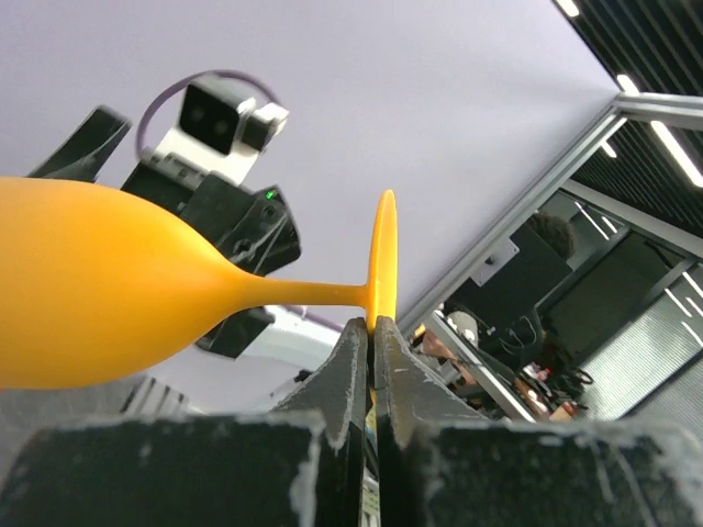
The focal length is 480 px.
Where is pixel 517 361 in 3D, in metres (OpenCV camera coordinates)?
(0.367, 0.217, 1.024)

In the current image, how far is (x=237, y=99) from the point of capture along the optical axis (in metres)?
0.327

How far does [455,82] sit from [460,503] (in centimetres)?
78.1

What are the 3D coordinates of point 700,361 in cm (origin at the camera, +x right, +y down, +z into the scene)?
(305.5, 86.2, 393.8)

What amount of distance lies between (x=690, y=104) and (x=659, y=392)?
4438mm

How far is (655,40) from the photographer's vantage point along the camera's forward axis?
2.520m

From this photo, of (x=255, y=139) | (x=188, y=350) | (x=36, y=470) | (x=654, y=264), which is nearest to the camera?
(x=36, y=470)

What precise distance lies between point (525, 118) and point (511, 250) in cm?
30.8

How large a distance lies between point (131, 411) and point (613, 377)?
4.747m

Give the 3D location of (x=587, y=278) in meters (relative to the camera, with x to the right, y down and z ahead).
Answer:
(2.566, 0.162, 5.003)

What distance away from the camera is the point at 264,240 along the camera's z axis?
1.008 feet

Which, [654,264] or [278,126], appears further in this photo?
[654,264]

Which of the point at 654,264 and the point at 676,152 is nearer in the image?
the point at 676,152

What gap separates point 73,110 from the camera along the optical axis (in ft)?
2.359

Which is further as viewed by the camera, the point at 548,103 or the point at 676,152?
the point at 676,152

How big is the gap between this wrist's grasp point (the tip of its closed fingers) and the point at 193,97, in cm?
25.0

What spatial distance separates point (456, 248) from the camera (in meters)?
0.843

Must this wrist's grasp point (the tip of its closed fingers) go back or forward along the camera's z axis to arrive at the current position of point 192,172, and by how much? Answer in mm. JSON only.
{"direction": "forward", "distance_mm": 190}

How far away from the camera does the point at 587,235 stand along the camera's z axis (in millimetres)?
5111

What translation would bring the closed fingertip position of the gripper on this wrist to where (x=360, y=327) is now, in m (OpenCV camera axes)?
(-0.005, -0.002, -0.020)

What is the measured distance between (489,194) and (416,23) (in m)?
0.297

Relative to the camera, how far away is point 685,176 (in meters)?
3.587

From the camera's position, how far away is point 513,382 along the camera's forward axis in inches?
40.99

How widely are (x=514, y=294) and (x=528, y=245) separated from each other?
0.351 feet

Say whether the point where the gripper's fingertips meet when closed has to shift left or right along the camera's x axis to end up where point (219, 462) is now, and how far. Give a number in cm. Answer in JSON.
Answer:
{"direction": "left", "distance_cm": 1.6}

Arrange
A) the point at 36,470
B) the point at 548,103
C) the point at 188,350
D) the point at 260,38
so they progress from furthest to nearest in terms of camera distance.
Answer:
the point at 188,350
the point at 548,103
the point at 260,38
the point at 36,470

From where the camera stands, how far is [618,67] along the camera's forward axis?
3.003m
